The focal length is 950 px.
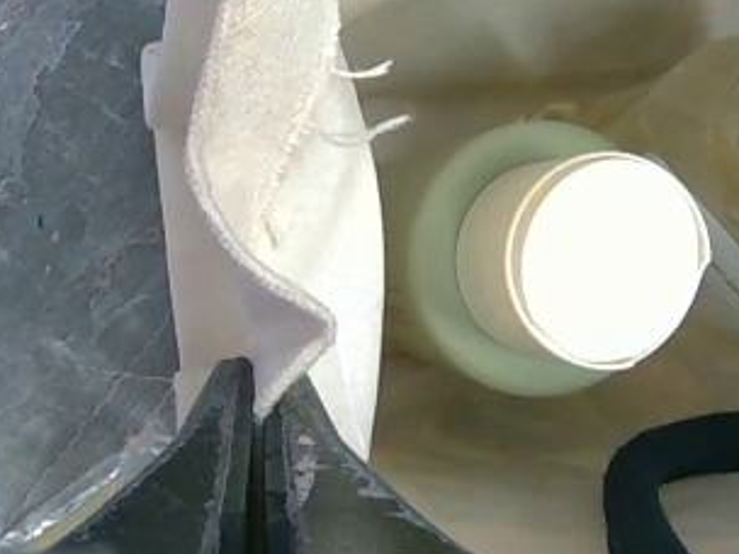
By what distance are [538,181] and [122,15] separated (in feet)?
0.62

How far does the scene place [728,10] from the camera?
0.32 metres

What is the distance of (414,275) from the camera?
9.34 inches

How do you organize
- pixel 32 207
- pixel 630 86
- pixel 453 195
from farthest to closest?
pixel 630 86 → pixel 32 207 → pixel 453 195

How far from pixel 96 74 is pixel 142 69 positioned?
1.7 cm

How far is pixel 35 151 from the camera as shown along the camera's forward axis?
1.074 feet

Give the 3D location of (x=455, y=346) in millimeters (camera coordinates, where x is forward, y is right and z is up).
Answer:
(234, 20, -17)

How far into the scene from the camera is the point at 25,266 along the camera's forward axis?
328mm

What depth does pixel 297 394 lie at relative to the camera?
12.3 centimetres

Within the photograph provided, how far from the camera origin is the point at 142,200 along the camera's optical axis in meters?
0.34

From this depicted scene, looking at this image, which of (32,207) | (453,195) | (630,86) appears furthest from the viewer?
(630,86)

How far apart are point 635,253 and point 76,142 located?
0.677 feet

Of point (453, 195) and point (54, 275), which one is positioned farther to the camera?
point (54, 275)

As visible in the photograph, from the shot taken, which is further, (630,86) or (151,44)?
(630,86)

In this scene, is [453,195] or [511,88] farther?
[511,88]

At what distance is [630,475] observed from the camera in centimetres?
23.4

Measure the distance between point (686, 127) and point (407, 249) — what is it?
0.256 feet

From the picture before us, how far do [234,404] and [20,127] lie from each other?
243 mm

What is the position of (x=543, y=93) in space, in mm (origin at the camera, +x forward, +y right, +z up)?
(347, 62, 66)

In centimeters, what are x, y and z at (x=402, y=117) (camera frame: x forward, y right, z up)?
(33.5, 1.1, 5.6)

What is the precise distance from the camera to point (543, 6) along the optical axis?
0.30 m

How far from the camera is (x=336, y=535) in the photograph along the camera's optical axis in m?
0.08

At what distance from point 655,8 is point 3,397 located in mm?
257
